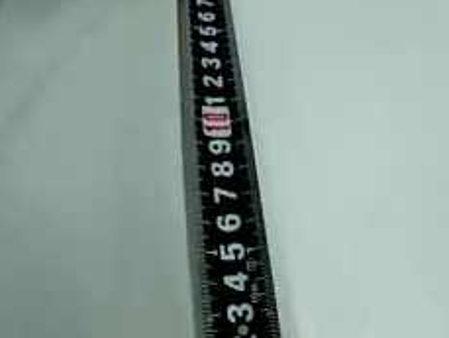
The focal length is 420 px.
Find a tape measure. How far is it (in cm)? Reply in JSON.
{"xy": [238, 317], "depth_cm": 11.5}
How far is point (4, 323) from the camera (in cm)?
13.4
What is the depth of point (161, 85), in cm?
17.4
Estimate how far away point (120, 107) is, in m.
0.17
